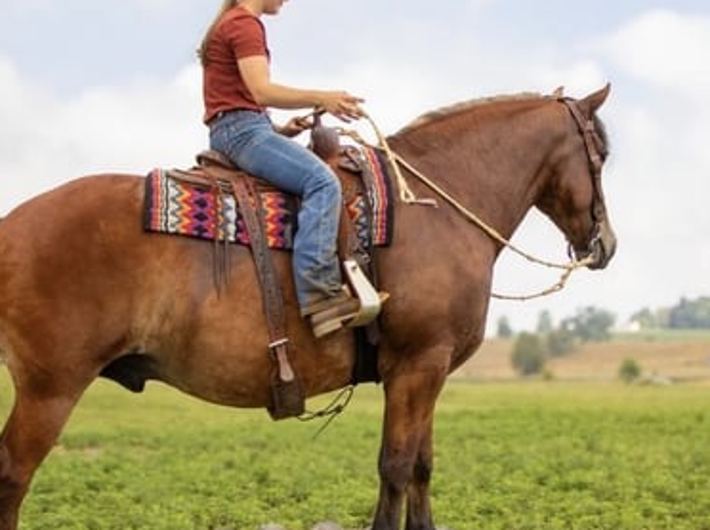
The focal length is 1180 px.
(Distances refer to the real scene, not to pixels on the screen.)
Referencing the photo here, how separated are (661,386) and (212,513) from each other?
5.39 metres

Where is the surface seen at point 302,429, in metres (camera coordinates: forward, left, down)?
(10.01, 0.45, 1.41)

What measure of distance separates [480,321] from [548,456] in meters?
4.05

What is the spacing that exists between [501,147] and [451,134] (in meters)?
0.22

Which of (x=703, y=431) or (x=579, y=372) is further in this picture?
(x=579, y=372)

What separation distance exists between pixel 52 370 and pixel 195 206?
84 cm

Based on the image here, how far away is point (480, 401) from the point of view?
1133cm

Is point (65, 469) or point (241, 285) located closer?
point (241, 285)

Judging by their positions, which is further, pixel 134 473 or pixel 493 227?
pixel 134 473

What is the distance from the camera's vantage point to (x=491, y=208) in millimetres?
5067

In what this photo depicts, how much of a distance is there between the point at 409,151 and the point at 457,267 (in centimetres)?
58

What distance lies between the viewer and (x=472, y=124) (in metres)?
5.17

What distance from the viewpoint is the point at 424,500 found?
4.95 meters

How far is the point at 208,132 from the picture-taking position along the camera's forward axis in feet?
15.9

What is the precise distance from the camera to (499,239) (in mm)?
5029

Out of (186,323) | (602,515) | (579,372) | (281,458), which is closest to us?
(186,323)

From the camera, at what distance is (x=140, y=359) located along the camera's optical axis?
4.74m

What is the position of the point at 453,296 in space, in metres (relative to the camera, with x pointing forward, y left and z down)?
(4.80, -0.40, 0.13)

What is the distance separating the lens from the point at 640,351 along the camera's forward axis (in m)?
11.4

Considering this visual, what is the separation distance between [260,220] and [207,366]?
24.4 inches

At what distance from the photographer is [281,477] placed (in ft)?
26.8

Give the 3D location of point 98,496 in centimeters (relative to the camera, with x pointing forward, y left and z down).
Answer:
(791, 174, 157)

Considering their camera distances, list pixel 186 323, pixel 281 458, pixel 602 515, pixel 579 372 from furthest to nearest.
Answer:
pixel 579 372 → pixel 281 458 → pixel 602 515 → pixel 186 323
